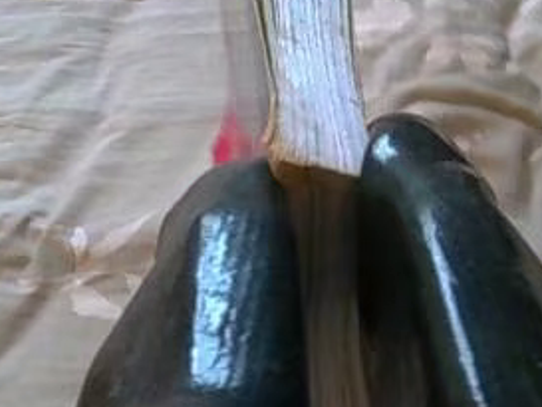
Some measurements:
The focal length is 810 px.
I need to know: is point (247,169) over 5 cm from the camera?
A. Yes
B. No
A
